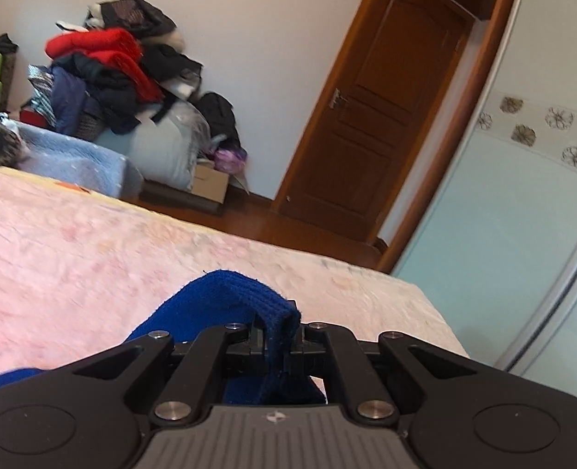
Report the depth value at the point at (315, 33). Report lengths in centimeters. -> 206.7 centimeters
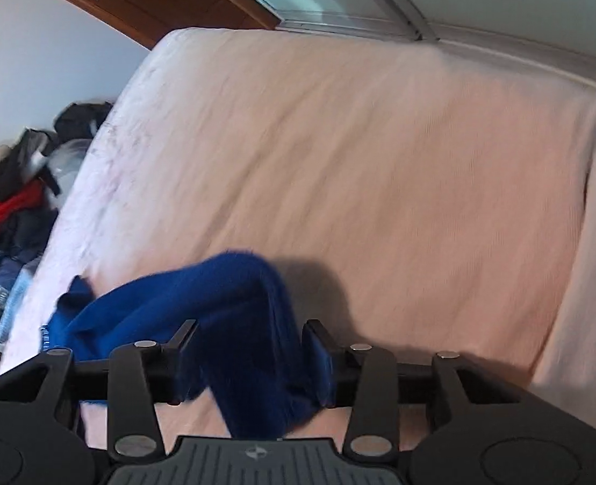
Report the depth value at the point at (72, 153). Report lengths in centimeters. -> 184.2 centimeters
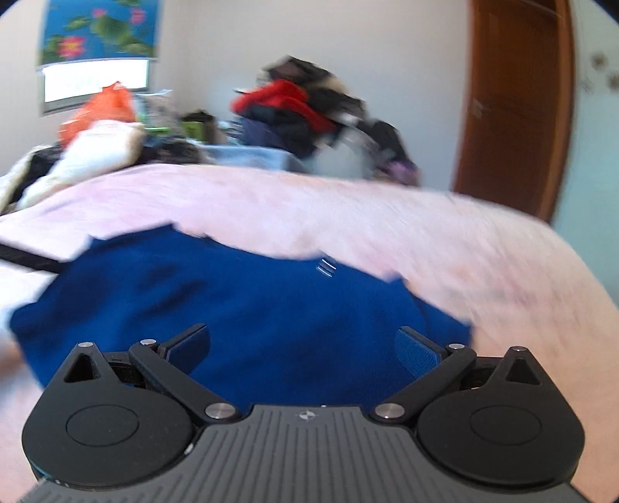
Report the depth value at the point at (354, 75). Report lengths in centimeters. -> 198.5 centimeters
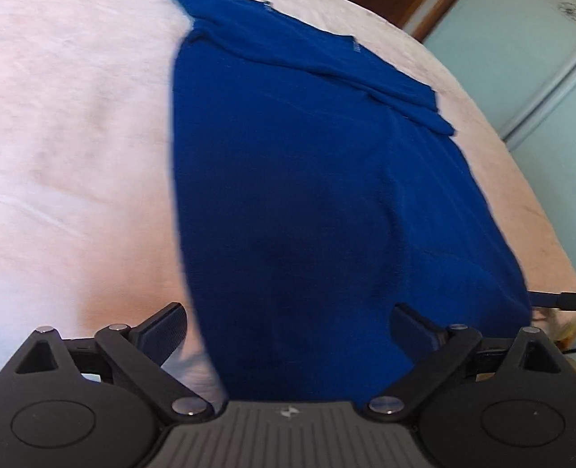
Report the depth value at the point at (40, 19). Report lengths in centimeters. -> 19.0 centimeters
